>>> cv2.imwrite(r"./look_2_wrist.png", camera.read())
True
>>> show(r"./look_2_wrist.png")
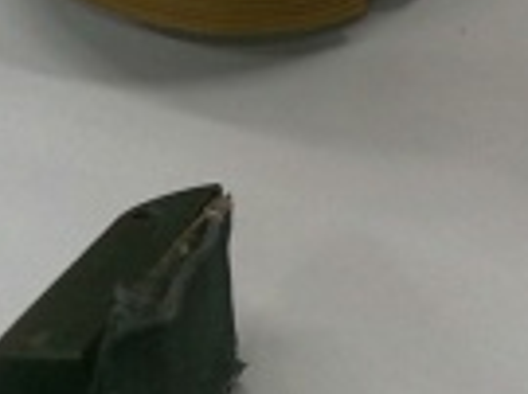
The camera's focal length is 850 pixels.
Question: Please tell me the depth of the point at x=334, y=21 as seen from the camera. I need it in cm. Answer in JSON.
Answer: {"estimate_cm": 13.0}

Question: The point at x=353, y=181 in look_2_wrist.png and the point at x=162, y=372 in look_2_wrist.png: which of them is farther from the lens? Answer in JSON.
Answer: {"estimate": "point at x=353, y=181 in look_2_wrist.png"}

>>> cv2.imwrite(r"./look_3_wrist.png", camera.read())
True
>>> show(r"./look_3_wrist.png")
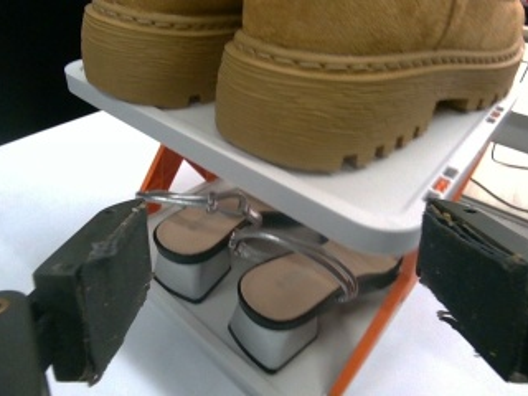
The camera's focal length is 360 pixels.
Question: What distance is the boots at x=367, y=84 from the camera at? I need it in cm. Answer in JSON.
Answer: {"estimate_cm": 14.1}

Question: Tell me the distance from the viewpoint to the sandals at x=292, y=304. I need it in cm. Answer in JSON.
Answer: {"estimate_cm": 23.2}

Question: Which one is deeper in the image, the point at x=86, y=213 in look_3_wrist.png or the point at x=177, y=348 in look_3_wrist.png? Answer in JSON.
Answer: {"estimate": "point at x=86, y=213 in look_3_wrist.png"}

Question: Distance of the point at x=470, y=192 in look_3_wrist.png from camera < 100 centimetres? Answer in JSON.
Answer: {"estimate": false}

